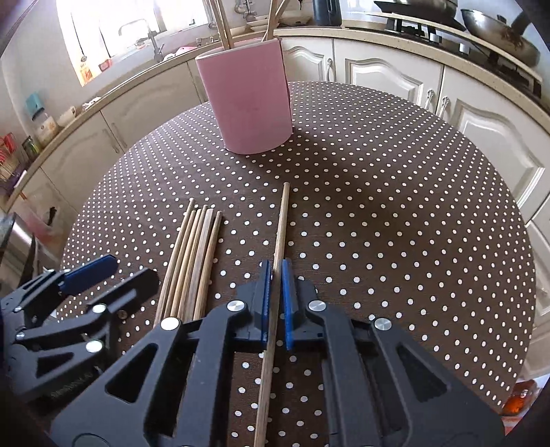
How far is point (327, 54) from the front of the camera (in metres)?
0.63

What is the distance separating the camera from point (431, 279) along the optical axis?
0.11 m

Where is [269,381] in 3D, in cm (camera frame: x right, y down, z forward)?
(-0.4, 9.4, 8.9)

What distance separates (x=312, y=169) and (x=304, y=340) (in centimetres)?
15.0

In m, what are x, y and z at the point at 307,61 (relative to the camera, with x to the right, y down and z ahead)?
(0.132, -0.644, 0.740)

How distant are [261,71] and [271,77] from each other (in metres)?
0.01

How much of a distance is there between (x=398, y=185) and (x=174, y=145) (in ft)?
0.92

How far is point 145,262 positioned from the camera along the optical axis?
0.499ft

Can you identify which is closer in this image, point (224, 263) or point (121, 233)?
point (224, 263)

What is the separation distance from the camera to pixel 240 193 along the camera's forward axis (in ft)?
0.60

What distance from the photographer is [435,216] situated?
0.14 metres

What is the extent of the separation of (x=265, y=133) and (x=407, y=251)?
0.17m

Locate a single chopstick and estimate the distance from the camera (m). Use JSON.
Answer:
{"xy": [280, 224], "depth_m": 0.152}

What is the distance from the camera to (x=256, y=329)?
2.81 inches

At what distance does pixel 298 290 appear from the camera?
0.310 feet

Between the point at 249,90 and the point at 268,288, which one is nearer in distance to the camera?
the point at 268,288

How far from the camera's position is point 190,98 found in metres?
0.81
